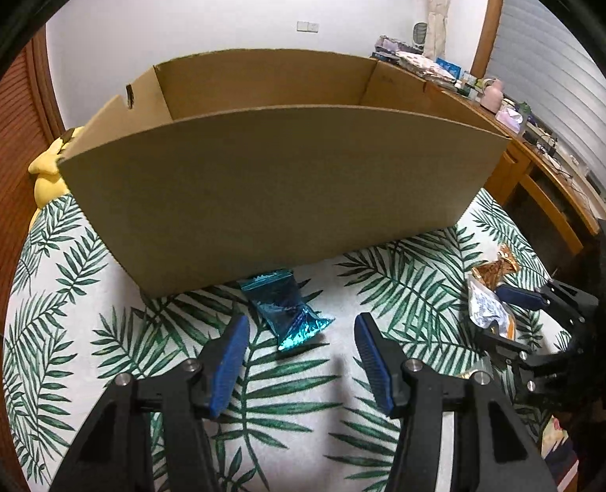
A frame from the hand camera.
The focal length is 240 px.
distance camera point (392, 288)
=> In this image, the depth of point (392, 288) is roughly 17.6 cm.
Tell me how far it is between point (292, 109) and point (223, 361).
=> The actual distance between point (292, 109) and point (223, 361) is close to 9.4 cm.
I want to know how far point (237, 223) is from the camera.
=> Point (237, 223) lies at roughly 12.0 cm from the camera.
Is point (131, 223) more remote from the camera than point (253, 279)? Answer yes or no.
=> No
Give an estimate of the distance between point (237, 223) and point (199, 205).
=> distance from point (237, 223) to point (199, 205) is roughly 2.4 cm
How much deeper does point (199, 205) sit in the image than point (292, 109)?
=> The depth gap between point (292, 109) and the farther point (199, 205) is 2.2 cm.
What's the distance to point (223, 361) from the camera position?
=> Seen from the camera, point (223, 361) lies at a depth of 7.6 cm.
